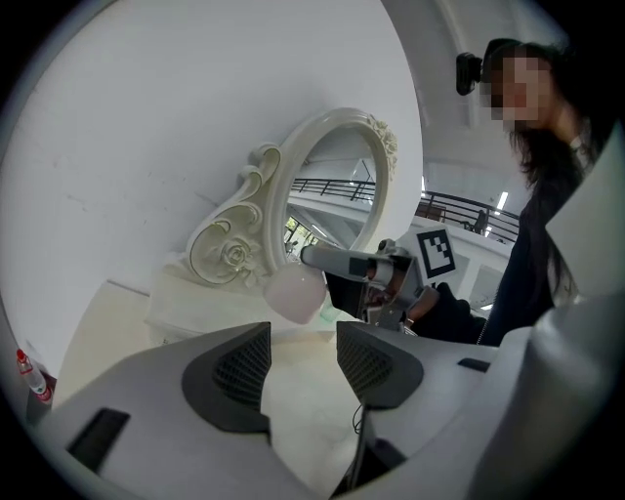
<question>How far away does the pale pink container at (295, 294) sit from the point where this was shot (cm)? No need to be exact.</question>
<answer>16 cm.</answer>
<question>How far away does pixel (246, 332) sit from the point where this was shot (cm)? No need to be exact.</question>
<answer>8 cm.</answer>
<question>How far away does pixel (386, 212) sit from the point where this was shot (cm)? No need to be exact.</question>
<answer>63 cm.</answer>
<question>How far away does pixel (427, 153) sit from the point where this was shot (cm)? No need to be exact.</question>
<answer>322 cm.</answer>
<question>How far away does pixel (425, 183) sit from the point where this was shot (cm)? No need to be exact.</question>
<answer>399 cm.</answer>
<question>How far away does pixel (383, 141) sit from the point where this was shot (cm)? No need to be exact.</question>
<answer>44 cm.</answer>
